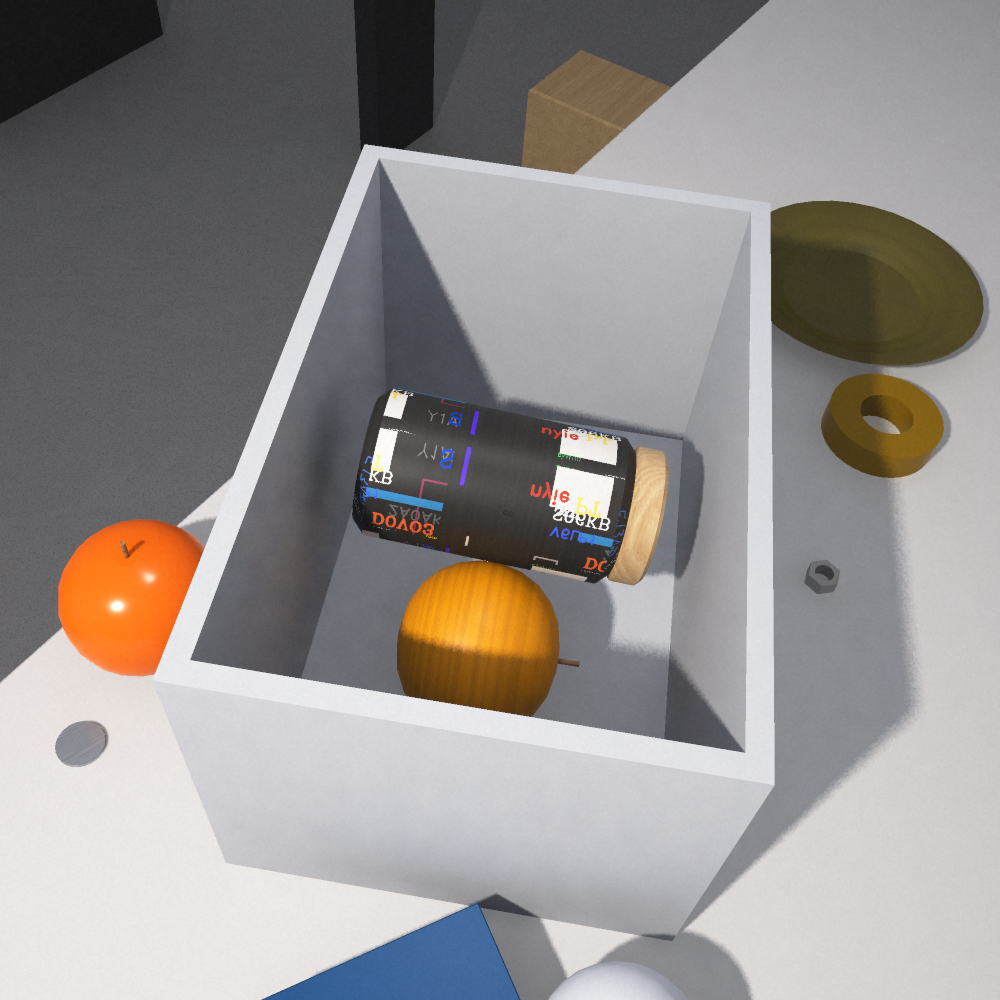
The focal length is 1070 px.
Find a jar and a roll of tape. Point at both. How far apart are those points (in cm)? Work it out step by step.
Jar: pixel (509, 488), depth ≈ 46.7 cm
Roll of tape: pixel (872, 442), depth ≈ 63.3 cm
Difference in the image plane ≈ 21.7 cm
Depth difference = 63.3 - 46.7 = 16.6 cm
Straight-line distance = sqrt(difference in the image plane^2 + depth difference^2) = sqrt(21.7^2 + 16.6^2) = 27.3 cm
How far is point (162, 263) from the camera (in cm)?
193.7
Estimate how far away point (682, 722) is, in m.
0.478
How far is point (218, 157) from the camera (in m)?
2.138
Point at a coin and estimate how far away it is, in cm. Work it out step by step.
Pixel: (80, 744)
Opposite edges: (55, 744), (105, 744)
Apparent size = 105 - 55 = 50 px
True size ≈ 2.3 cm
Distance from the camera = focal length * true size / apparent size = 1070 * 2.3 / 50 = 49.2 cm
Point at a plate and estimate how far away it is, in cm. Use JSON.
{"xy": [869, 284], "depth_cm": 74.4}
